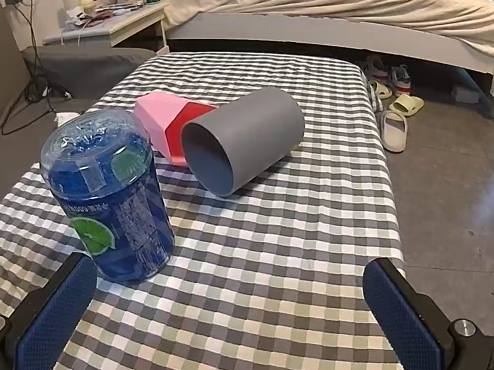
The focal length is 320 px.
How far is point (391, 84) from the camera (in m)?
1.481
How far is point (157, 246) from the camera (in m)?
0.211
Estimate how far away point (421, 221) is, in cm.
85.8
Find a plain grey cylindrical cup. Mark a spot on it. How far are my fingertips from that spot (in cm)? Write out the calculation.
Where the fingertips would meet: pixel (233, 252), depth ≈ 12.9 cm
Plain grey cylindrical cup: pixel (238, 140), depth ≈ 24.9 cm
Forward = object depth − fingertip depth = 24.9 − 12.9 = 12.0 cm
Right of the fingertips ≈ 0.5 cm
Down from the fingertips ≈ -5.5 cm
Distance = √(forward² + right² + down²) = √(12.0² + 0.5² + (-5.5)²) = 13.2 cm
